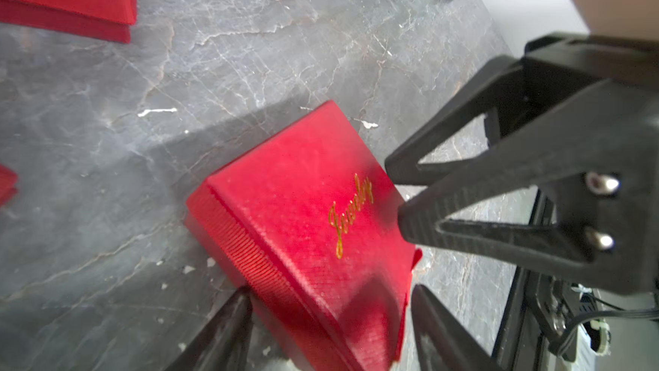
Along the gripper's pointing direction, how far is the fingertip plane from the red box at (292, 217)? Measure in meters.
0.006 meters
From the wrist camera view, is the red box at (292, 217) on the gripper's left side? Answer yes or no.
yes
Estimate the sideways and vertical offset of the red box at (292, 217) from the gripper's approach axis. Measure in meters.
0.014 meters left, then 0.028 meters up
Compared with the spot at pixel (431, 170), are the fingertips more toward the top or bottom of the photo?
bottom
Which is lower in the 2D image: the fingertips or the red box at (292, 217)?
the fingertips
